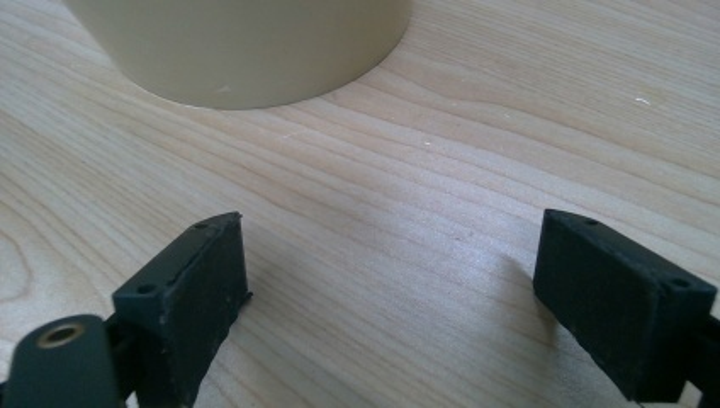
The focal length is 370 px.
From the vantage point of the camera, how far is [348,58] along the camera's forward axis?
5.15 inches

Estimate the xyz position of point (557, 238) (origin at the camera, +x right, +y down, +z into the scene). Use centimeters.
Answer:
(4.4, 0.7, 8.1)

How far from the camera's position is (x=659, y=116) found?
0.437 feet

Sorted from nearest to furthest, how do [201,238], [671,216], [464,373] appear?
[201,238], [464,373], [671,216]

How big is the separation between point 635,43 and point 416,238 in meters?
0.132

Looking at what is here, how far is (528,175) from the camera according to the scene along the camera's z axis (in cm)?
12.1

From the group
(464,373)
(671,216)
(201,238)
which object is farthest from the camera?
(671,216)

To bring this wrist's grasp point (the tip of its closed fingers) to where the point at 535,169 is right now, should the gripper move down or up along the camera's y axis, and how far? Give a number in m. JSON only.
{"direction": "up", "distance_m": 0.020}

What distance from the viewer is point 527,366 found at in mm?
93

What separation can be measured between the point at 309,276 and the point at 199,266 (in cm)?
4.3

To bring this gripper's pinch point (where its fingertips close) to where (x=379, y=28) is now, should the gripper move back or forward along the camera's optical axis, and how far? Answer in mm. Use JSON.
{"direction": "forward", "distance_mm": 19}

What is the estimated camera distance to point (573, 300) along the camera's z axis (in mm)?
78

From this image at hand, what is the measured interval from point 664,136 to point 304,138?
12.7 cm

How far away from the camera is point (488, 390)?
91 millimetres

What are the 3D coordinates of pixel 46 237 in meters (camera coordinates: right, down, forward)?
(-0.094, 0.010, 0.111)

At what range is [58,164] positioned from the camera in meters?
0.123

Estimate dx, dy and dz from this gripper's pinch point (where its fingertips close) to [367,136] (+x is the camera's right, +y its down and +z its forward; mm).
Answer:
(-6, -32, 16)

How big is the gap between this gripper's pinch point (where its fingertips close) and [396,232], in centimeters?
0.3

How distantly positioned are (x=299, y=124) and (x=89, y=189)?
0.235 ft

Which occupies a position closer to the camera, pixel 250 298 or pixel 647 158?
pixel 250 298

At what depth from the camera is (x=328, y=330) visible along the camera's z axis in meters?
0.098

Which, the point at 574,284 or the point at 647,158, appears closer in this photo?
the point at 574,284

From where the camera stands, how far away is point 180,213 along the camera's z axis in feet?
0.376

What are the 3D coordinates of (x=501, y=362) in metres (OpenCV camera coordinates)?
(0.037, 0.040, 0.094)

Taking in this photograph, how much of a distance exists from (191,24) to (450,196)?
92 mm

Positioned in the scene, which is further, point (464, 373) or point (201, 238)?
point (464, 373)

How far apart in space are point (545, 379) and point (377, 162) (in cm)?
7.8
